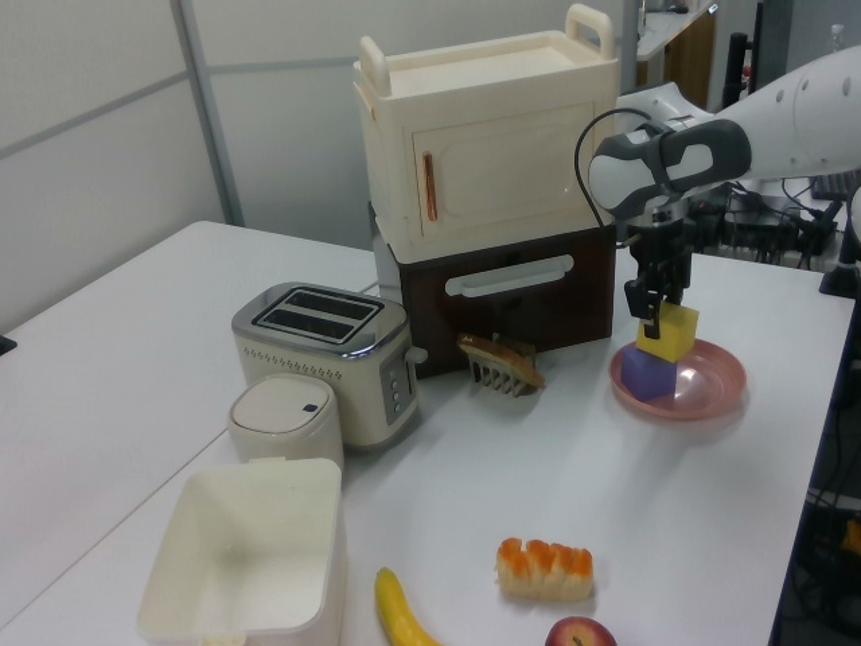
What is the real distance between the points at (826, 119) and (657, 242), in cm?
41.0
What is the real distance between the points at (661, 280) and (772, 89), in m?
0.402
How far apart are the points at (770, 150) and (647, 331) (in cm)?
43.9
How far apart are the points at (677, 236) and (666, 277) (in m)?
0.065
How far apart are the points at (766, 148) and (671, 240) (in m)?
0.334
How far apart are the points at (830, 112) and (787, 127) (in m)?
0.055
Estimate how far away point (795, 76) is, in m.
0.767
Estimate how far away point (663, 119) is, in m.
1.021
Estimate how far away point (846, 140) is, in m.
0.710
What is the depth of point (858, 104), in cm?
68.4
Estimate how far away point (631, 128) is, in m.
1.055
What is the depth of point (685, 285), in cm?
121.2
